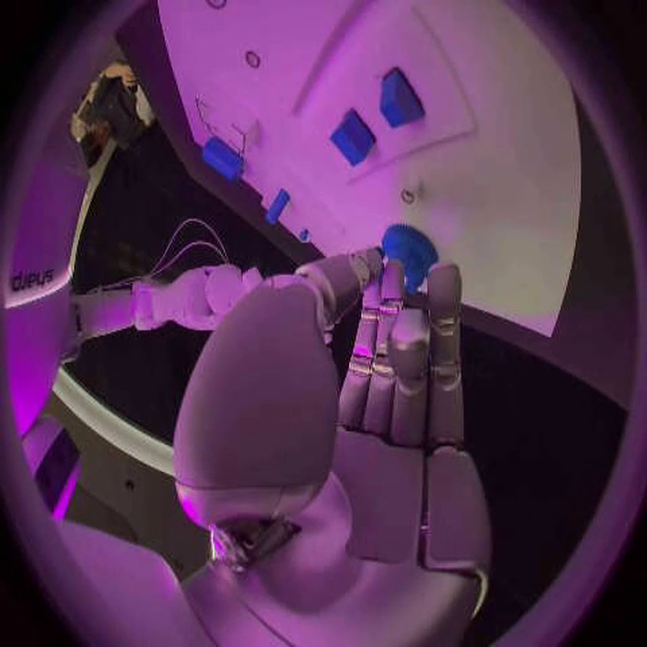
How much is the distance from the spot at pixel (x=386, y=232) to the spot at pixel (x=351, y=224)?
(A) 8.5 cm
(B) 5.3 cm
Answer: B
Which is closer: the spot at pixel (x=166, y=291), the spot at pixel (x=432, y=171)?
(A) the spot at pixel (x=166, y=291)
(B) the spot at pixel (x=432, y=171)
Answer: B
Can you see whether the spot at pixel (x=452, y=179) or the spot at pixel (x=279, y=206) is farther from the camera?
(A) the spot at pixel (x=452, y=179)
(B) the spot at pixel (x=279, y=206)
Answer: B
Nearer to camera: the spot at pixel (x=386, y=232), or the spot at pixel (x=351, y=224)?
(A) the spot at pixel (x=351, y=224)
(B) the spot at pixel (x=386, y=232)
Answer: B
What's the distance from my viewpoint to the spot at pixel (x=390, y=252)?
(A) 16.5 cm
(B) 35.2 cm
Answer: A
From the spot at pixel (x=279, y=206), how far is the spot at pixel (x=166, y=291)?
(A) 24.2 cm
(B) 36.1 cm
Answer: B
What's the 3D distance the spot at pixel (x=432, y=171) to the spot at pixel (x=390, y=252)?
(A) 8.2 cm
(B) 3.9 cm
Answer: A
